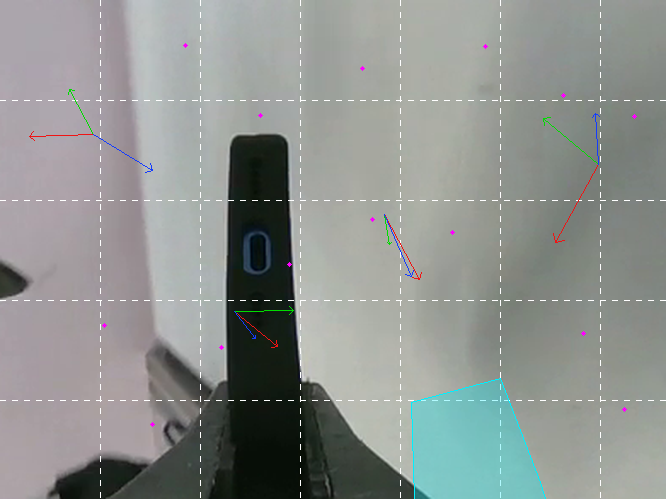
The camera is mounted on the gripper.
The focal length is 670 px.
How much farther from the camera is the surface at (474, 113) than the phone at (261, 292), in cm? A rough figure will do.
16
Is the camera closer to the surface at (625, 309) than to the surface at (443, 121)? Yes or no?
Yes.
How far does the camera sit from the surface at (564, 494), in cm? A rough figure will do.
26
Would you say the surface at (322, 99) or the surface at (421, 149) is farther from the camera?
surface at (322, 99)
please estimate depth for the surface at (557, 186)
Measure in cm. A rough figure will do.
25
